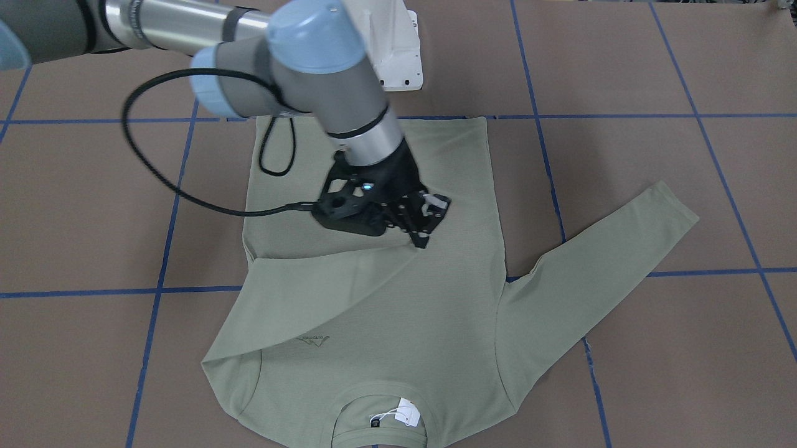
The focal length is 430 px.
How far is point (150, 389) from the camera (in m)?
0.74
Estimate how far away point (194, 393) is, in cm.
73.9
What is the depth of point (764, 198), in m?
0.96
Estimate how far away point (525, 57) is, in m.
1.11
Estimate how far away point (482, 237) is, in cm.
88.2
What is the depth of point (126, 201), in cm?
88.2
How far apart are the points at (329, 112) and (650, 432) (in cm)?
76.7
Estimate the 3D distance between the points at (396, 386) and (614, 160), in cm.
69.3
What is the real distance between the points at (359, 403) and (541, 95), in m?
0.82
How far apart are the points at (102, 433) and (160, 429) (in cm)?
9.1
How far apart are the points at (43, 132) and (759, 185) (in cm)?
159.6
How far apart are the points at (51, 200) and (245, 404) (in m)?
0.59
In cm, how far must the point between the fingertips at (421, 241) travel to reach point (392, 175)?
16.5
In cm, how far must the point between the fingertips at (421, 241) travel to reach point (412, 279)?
24.7
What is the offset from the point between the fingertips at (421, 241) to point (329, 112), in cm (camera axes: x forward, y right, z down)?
-20.5, -9.5, -12.5
